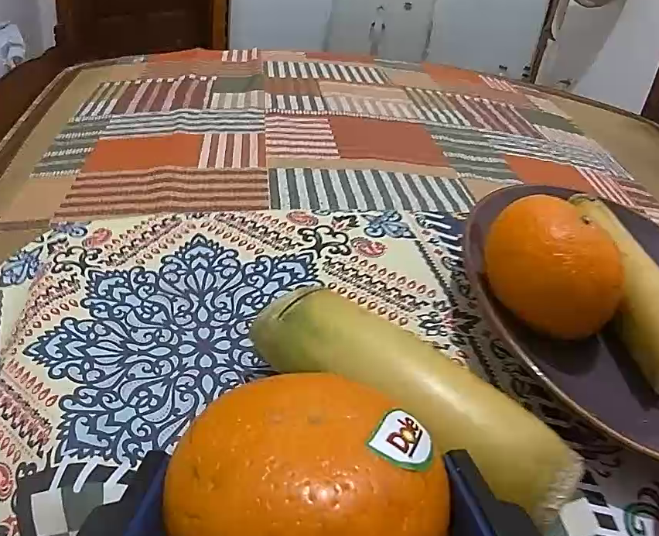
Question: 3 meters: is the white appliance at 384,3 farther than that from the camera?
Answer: no

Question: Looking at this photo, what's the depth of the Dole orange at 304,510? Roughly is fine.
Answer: It's about 0.08 meters away.

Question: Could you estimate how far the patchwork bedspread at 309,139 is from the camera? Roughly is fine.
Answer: 0.75 meters, roughly.

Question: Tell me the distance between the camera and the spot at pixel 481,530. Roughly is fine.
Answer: I'd say 0.08 meters.

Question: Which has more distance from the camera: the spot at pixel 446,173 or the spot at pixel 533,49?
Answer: The spot at pixel 533,49 is the farther one.

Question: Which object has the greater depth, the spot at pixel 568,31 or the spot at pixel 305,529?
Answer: It's the spot at pixel 568,31.

